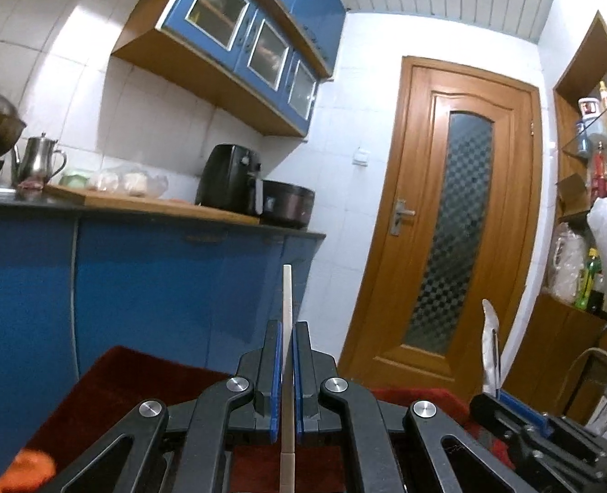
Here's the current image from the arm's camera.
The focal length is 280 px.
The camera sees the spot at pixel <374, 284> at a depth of 141.5 cm.
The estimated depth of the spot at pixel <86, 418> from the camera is 18.1 cm.
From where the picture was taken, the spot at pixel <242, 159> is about 107.4 cm away.
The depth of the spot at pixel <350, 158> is 146.5 cm.
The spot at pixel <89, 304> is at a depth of 43.6 cm.
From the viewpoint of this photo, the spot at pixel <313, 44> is 118.0 cm away.
